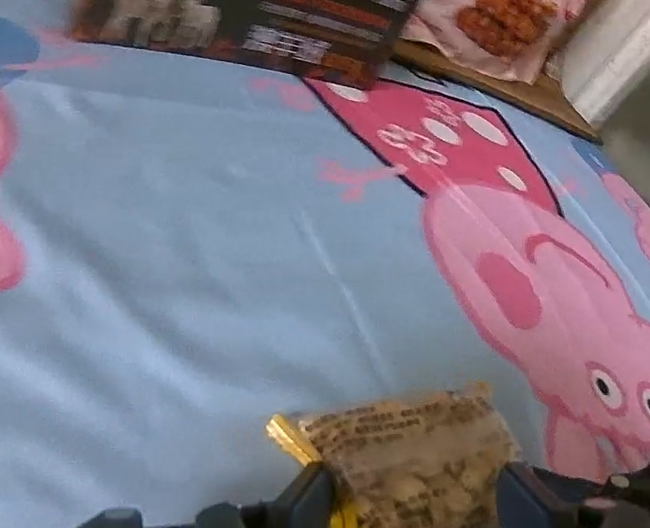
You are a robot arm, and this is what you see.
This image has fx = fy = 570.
Q1. Who is nearer to the camera, point x=459, y=125 or point x=540, y=221? Answer in JSON.
A1. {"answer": "point x=540, y=221"}

Q2. Does point x=464, y=287 lie farther from the camera than point x=466, y=49? Answer in JSON.
A2. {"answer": false}

Q3. Kindly provide the distance between point x=466, y=49 and point x=464, y=287. I need it in millimetres. Answer in JSON.
A3. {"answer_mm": 332}

Q4. Could you check if point x=624, y=316 is closer to the camera than 200 millimetres? Answer in JSON.
A4. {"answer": false}

Q5. How far does point x=560, y=241 lie from the point of view of this shot, in millimetres? Answer in JSON.
A5. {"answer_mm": 343}

